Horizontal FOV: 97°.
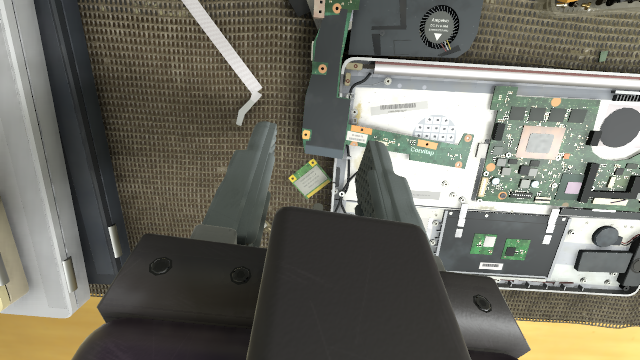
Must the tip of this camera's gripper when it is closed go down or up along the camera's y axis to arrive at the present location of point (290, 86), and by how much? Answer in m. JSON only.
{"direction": "up", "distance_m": 0.063}

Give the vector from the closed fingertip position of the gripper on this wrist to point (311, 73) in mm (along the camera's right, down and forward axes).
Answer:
(-6, -73, 78)

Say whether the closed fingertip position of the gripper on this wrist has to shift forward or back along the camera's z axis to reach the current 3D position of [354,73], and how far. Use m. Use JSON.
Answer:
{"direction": "forward", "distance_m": 0.068}

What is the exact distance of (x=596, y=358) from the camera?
131.5 cm

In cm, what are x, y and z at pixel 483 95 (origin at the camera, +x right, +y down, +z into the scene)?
(13.1, -6.8, 22.9)

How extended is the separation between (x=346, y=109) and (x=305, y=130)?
3.7cm

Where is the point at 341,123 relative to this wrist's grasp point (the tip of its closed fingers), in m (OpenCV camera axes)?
(0.018, -0.031, 0.072)

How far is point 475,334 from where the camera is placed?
0.066 metres

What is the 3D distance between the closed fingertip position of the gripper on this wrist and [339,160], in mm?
92

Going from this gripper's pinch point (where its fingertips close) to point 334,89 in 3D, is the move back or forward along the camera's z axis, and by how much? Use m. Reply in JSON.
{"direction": "forward", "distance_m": 0.064}

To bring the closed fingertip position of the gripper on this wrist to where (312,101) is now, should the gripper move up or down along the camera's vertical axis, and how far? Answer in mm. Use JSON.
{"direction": "up", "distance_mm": 47}

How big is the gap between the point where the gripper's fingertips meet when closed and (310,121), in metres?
0.078

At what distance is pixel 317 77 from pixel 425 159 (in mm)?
112

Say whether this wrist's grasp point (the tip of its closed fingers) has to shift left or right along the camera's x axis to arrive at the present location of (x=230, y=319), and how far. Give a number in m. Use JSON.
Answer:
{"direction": "left", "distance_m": 0.017}

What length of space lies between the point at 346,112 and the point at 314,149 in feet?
0.129

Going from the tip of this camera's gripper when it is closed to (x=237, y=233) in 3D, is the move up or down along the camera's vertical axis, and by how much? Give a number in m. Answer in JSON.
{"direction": "down", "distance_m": 0.031}

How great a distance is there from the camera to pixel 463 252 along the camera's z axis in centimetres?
27.2

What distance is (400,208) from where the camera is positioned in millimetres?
111

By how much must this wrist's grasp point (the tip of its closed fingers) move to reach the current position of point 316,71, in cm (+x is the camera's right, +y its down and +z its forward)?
(-0.2, -6.8, 6.0)

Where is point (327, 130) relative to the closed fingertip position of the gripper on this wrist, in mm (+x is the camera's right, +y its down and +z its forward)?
(7, -25, 74)
